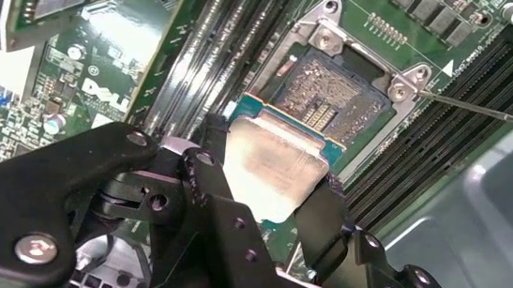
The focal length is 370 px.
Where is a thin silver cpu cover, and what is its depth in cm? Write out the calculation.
Position in the image: (276, 164)
Endpoints: (229, 130), (308, 195)
Apparent size = sqrt((308 - 229)^2 + (195 - 130)^2) = 102 px
True size: about 4.1 cm
Distance from the camera = focal length * true size / apparent size = 370 * 4.1 / 102 = 14.9 cm
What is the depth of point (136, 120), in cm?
18.3
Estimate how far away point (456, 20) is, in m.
0.162
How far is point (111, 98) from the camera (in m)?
0.197
